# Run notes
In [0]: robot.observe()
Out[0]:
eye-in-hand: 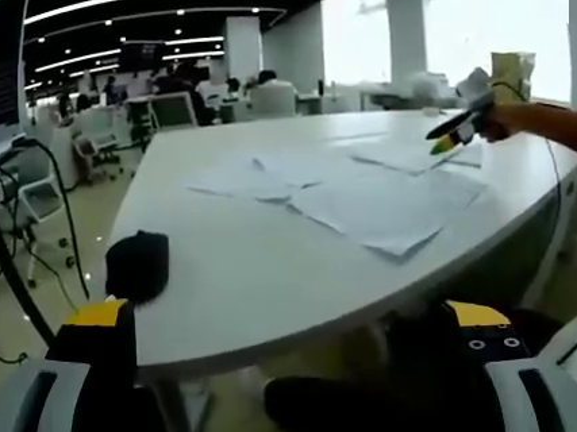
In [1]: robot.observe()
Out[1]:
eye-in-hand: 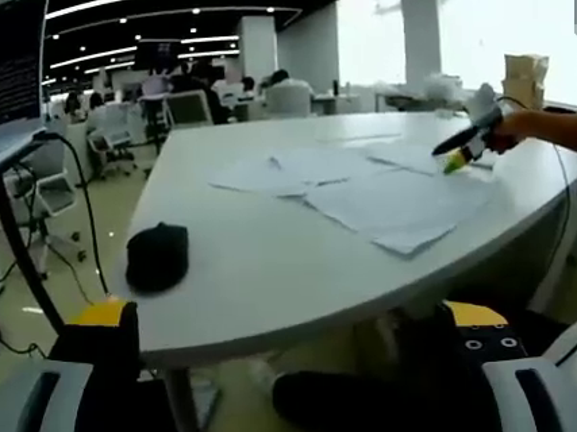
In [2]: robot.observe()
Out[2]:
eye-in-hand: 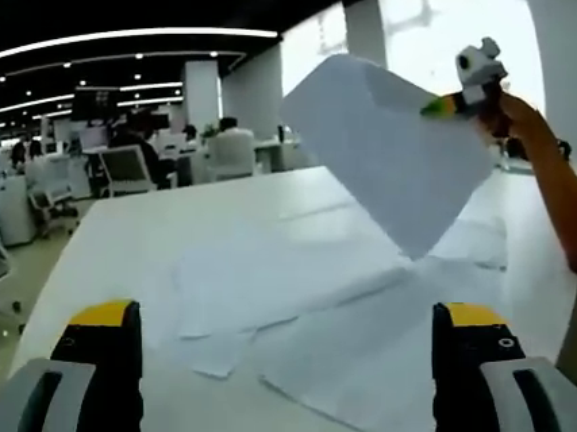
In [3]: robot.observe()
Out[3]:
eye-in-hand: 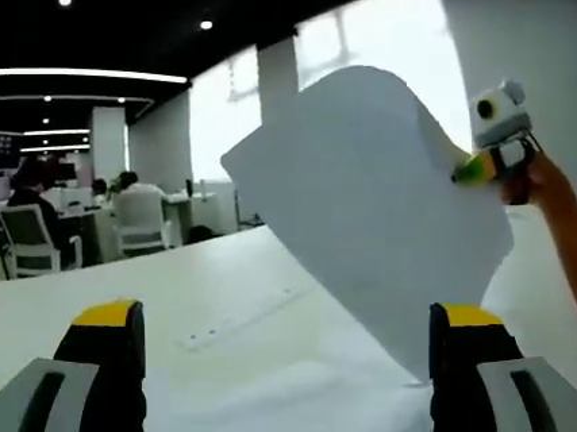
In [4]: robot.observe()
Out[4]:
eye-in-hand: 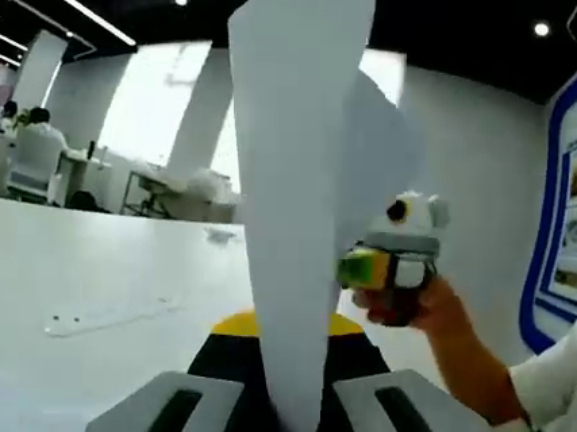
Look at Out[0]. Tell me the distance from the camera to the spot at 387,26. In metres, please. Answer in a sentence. The spot at 387,26 lies at roughly 3.03 m from the camera.
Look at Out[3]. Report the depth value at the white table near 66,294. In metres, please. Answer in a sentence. From where the picture was taken, the white table near 66,294 is about 0.54 m away.
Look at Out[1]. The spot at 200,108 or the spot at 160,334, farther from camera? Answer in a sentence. Of the spot at 200,108 and the spot at 160,334, the more distant from the viewpoint is the spot at 200,108.
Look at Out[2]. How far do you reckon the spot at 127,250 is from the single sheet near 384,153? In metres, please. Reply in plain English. Straight-line distance, the spot at 127,250 to the single sheet near 384,153: 0.48 m.
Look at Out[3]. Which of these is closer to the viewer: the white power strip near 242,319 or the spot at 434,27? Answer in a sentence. In the comparison between the white power strip near 242,319 and the spot at 434,27, the closer to the camera is the white power strip near 242,319.
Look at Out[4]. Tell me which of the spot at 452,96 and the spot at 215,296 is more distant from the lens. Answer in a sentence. As for the spot at 452,96 and the spot at 215,296, the farther away is the spot at 452,96.
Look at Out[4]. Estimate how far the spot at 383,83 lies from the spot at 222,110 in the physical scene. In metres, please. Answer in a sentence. The distance from the spot at 222,110 to the spot at 383,83 is 1.76 m.
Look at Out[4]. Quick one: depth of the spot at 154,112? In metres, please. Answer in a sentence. The z-distance from the camera to the spot at 154,112 is 3.37 m.
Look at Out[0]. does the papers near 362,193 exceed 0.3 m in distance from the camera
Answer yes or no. yes
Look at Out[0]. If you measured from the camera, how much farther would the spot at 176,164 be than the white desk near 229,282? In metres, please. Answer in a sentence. Behind the white desk near 229,282, at a greater camera distance, sits the spot at 176,164, by 0.37 m.
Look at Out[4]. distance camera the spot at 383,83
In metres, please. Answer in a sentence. The camera depth at the spot at 383,83 is 2.42 m.
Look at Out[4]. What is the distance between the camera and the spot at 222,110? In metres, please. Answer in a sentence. Relative to the camera, the spot at 222,110 sits at a depth of 2.96 m.
